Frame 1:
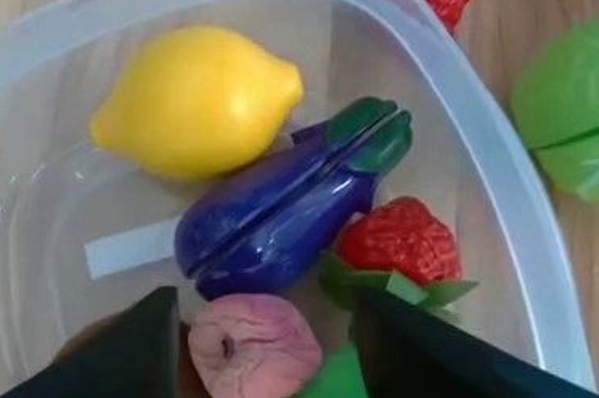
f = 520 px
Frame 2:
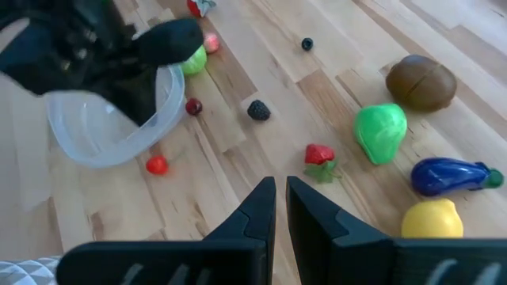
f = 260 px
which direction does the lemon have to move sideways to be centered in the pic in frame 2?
Left
